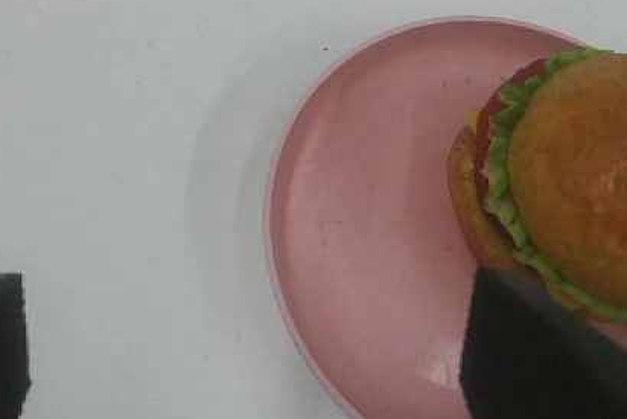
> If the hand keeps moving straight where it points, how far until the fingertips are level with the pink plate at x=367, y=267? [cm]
19.1
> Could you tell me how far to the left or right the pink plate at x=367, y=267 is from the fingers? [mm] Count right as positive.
58
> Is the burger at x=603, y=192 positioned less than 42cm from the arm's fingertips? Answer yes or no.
yes
